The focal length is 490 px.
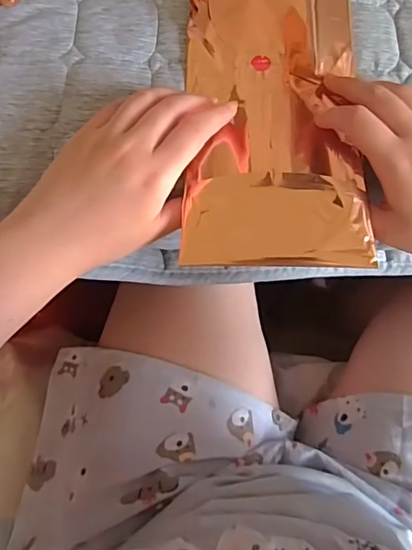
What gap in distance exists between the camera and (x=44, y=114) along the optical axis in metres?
0.353

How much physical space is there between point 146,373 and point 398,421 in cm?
25.6

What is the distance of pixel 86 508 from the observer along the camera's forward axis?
1.648 ft

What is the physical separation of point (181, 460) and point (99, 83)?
0.337 meters

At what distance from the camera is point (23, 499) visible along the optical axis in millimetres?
589

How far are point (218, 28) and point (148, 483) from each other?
392mm

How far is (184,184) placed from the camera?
0.336 metres

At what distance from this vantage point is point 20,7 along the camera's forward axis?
36.5cm

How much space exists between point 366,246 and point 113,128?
18.1 cm

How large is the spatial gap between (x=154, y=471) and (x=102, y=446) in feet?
0.188

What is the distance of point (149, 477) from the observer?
490 millimetres

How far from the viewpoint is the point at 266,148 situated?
1.093 feet

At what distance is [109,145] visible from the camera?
308 millimetres

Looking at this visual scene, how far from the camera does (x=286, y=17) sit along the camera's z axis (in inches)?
13.96

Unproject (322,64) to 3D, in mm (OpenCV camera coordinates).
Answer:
(89, -160, 336)

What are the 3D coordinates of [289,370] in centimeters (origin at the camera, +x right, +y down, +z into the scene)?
(10.7, 10.4, 65.1)

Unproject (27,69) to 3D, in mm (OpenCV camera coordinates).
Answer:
(-137, -161, 358)
